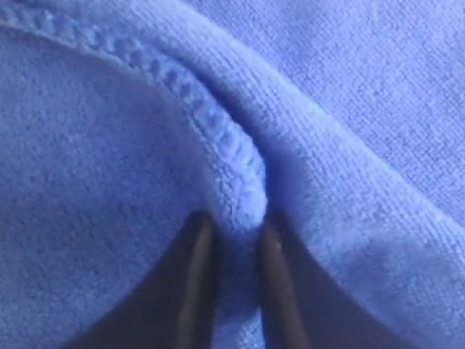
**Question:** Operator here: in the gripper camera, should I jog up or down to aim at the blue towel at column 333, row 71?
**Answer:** up

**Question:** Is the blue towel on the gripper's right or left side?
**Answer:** right

